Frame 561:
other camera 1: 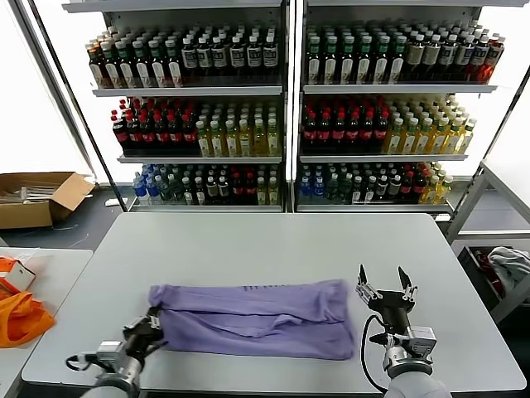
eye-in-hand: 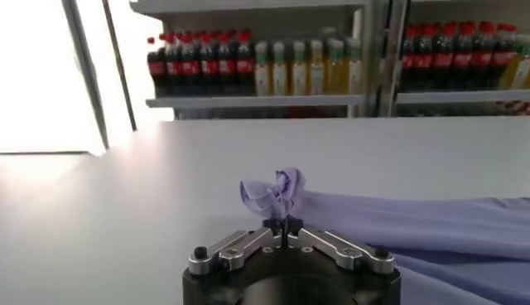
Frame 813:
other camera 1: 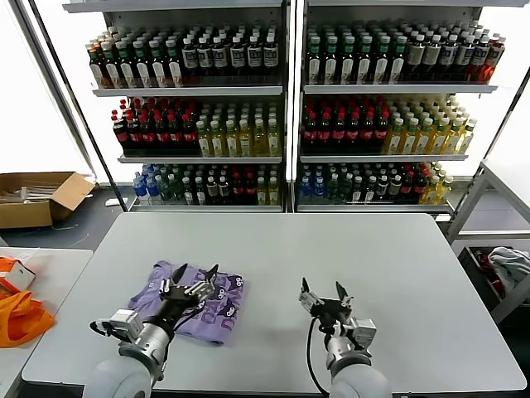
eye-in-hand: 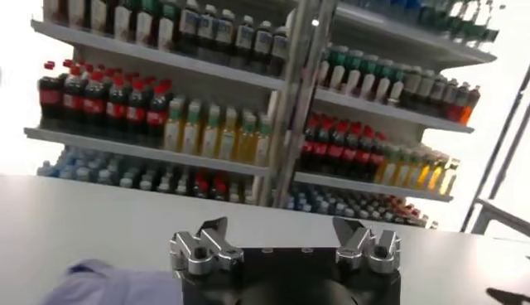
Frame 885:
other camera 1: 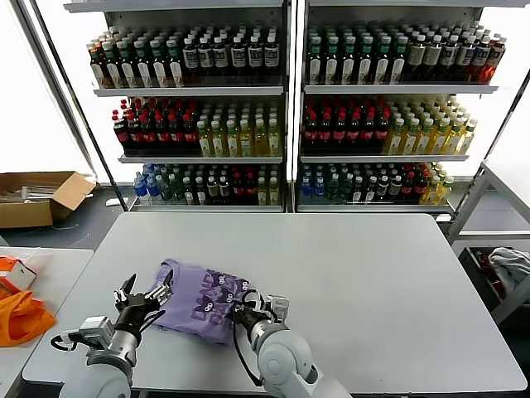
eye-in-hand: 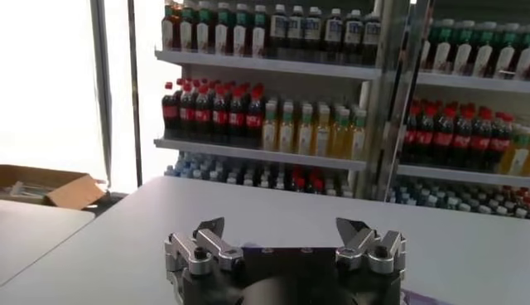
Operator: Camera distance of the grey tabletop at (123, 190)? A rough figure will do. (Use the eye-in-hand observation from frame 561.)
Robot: Looks like 0.36 metres.
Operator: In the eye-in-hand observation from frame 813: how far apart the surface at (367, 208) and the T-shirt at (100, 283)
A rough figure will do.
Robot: 1.30 metres
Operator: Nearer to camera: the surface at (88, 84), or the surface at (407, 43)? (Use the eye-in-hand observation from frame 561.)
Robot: That's the surface at (407, 43).
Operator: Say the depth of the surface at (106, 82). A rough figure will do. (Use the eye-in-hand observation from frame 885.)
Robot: It's roughly 1.81 metres from the lens.
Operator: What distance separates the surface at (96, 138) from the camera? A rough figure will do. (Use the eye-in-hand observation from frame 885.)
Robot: The camera is 1.96 metres from the surface at (96, 138).
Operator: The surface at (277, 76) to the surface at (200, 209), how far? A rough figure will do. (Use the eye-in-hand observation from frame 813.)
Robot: Approximately 0.75 metres.
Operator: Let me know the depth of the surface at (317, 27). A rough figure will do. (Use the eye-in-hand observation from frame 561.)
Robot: 1.31 metres from the camera.
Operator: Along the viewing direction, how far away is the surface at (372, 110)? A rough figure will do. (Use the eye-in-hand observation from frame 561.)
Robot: That's 1.04 metres.
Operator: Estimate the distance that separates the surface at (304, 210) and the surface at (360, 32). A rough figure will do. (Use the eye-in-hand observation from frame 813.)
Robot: Estimated: 0.86 metres.
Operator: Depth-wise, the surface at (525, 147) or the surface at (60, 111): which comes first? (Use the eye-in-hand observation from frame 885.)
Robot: It looks like the surface at (525, 147) is nearer.
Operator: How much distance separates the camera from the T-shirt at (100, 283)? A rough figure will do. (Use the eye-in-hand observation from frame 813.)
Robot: It's roughly 0.31 metres from the lens.
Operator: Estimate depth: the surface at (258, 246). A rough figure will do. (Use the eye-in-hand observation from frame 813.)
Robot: About 0.46 metres.
